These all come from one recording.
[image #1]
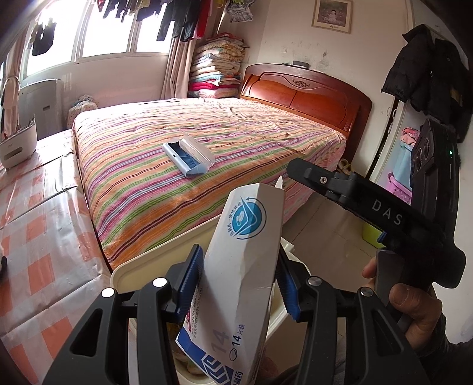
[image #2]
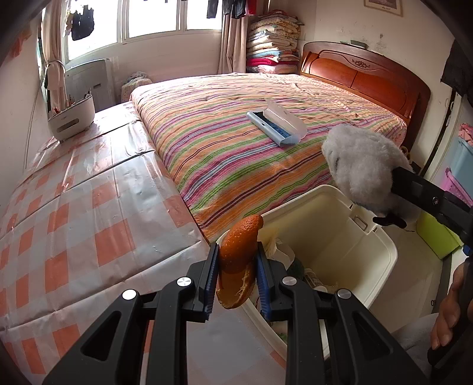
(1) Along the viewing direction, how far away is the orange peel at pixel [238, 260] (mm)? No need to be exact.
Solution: 104 mm
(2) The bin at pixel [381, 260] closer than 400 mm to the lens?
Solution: Yes
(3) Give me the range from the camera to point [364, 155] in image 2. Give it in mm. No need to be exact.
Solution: 82 mm
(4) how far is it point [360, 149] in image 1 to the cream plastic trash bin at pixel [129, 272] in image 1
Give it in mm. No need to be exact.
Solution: 2199 mm
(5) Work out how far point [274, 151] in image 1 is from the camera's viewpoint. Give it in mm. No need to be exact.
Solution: 582 mm
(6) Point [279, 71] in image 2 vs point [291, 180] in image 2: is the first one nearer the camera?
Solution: No
